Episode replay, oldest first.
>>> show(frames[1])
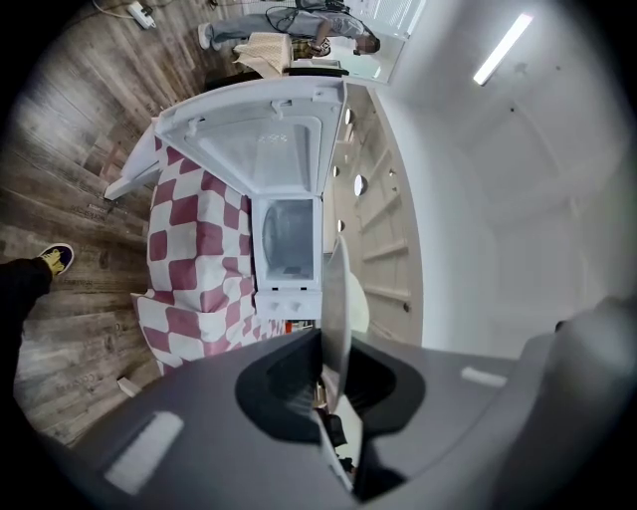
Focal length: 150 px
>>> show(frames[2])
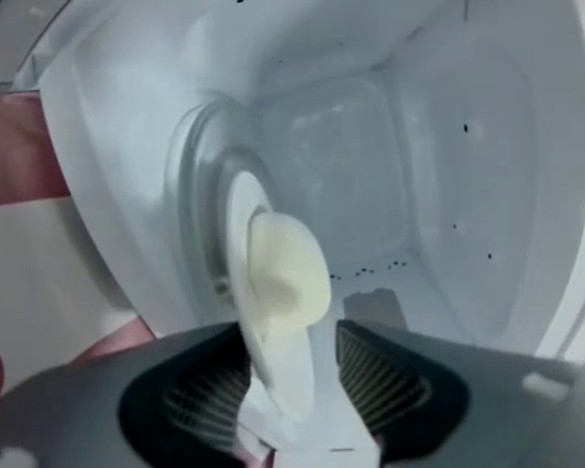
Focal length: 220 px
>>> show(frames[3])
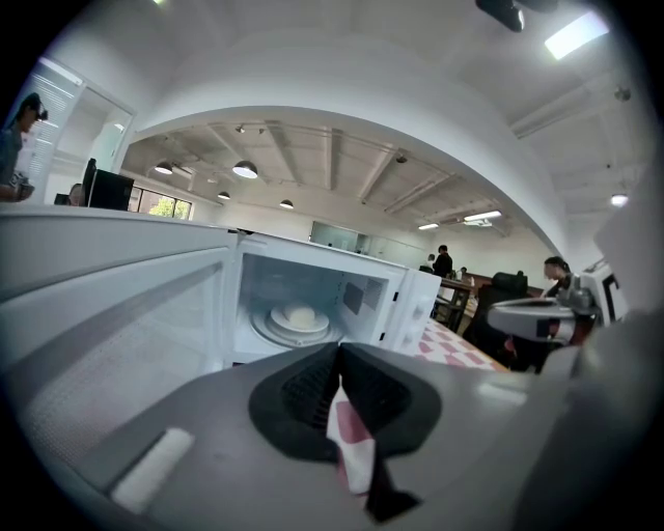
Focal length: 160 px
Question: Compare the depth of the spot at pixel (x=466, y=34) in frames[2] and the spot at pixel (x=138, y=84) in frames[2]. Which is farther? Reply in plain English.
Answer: I'd go with the spot at pixel (x=466, y=34) in frames[2].

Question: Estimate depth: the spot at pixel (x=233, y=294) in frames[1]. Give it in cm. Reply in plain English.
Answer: Close to 37.4 centimeters.

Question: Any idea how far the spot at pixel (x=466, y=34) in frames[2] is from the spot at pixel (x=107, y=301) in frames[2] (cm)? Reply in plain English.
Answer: approx 29.4 centimeters

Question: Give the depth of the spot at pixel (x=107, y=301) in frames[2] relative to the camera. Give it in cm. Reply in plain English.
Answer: About 9.5 centimeters.

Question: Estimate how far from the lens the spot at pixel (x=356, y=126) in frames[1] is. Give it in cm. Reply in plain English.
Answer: Around 387.4 centimeters.

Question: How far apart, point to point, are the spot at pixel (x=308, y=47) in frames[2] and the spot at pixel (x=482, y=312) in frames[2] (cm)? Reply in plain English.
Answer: About 31.2 centimeters, straight-line.

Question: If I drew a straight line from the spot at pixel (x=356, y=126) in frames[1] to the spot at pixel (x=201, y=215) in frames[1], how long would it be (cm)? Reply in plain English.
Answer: Looks like 559.2 centimeters.

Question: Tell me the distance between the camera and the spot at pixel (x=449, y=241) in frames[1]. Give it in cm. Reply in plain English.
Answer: Close to 156.1 centimeters.

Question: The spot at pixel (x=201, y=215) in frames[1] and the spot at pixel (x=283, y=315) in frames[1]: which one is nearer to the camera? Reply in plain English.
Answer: the spot at pixel (x=201, y=215) in frames[1]

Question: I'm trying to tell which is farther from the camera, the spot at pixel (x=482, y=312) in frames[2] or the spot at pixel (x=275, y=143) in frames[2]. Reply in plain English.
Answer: The farther one is the spot at pixel (x=275, y=143) in frames[2].

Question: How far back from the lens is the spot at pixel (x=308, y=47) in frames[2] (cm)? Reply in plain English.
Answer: Somewhere near 17.4 centimeters.

